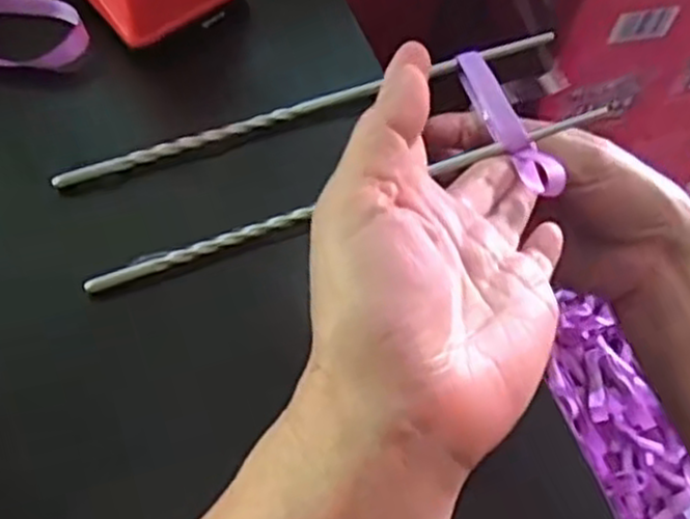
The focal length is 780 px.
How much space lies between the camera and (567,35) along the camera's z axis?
1.770 ft

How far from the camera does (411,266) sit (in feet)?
0.721

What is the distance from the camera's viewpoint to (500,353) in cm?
23.4

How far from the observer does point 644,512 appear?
629 mm

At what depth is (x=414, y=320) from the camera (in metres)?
0.214

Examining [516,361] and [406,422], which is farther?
[516,361]

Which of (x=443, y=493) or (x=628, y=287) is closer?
(x=443, y=493)

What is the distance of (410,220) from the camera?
8.99 inches

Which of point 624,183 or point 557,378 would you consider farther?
point 557,378

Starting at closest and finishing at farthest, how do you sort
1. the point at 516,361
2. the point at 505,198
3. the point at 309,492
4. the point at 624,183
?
the point at 309,492
the point at 516,361
the point at 505,198
the point at 624,183

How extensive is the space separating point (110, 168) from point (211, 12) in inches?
3.52

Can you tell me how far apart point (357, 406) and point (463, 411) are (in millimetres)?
31

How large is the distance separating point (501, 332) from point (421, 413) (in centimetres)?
4.3

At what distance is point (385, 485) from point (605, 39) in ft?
1.426

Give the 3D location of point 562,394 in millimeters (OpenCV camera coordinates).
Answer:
(177, 110, 634)

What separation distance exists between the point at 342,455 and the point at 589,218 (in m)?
0.208

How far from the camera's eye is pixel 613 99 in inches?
24.55

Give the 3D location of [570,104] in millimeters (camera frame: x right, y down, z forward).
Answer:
(176, -121, 612)

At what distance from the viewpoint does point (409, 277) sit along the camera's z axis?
217 mm

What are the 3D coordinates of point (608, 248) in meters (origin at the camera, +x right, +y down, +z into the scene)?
(0.125, -0.005, 0.371)

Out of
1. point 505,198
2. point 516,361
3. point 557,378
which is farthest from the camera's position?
point 557,378

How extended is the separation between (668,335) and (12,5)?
33.6cm

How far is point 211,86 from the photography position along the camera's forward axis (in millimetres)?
396
